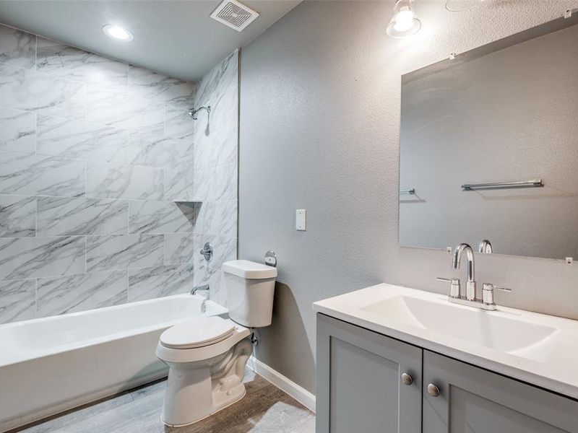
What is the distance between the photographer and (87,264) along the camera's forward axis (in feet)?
8.02

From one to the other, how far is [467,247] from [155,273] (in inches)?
104

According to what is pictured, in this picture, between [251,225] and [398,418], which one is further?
[251,225]

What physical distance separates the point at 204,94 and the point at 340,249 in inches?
85.6

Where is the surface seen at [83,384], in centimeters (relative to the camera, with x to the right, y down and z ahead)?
(-127, 104, 180)

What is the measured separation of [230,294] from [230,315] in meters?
0.15

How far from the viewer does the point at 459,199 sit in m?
1.21

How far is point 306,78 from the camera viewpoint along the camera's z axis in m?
1.84

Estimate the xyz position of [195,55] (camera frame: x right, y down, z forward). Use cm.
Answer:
(-79, -137, 247)

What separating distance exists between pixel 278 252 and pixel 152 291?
1.52 m

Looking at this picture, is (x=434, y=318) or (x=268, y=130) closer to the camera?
(x=434, y=318)

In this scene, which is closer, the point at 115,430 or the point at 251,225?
the point at 115,430

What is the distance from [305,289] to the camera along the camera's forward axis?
184 centimetres

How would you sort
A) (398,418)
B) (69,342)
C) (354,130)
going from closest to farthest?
(398,418), (354,130), (69,342)

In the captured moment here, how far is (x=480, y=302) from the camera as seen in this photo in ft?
3.58

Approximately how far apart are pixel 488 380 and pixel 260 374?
5.96ft

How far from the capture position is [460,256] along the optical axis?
1108mm

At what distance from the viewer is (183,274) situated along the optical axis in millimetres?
3003

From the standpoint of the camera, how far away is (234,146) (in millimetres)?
2420

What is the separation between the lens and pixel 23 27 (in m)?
2.12

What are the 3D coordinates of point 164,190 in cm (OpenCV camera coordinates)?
(-123, -26, 287)

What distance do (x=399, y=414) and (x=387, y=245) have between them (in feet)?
2.39

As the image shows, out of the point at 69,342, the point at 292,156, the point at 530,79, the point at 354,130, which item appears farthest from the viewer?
the point at 69,342
